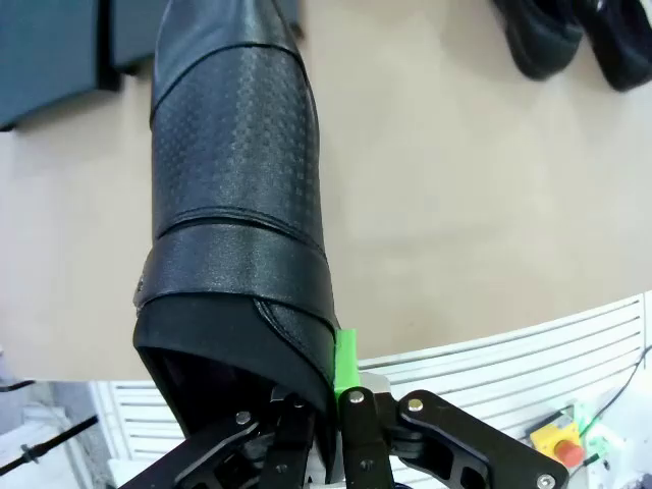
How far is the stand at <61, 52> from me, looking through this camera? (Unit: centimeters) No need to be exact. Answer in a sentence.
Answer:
The stand at <61, 52> has a depth from the camera of 31 cm.
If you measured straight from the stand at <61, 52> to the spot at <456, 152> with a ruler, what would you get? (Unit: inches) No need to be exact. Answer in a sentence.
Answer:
The straight-line distance between the stand at <61, 52> and the spot at <456, 152> is 19 in.
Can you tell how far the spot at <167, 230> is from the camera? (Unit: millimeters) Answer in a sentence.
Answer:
Seen from the camera, the spot at <167, 230> lies at a depth of 106 mm.
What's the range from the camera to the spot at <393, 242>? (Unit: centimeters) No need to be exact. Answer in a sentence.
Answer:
From where the picture was taken, the spot at <393, 242> is about 38 cm away.
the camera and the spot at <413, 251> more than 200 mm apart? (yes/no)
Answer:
yes
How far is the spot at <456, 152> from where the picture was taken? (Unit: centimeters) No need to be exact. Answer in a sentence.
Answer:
The camera sees the spot at <456, 152> at a depth of 38 cm.
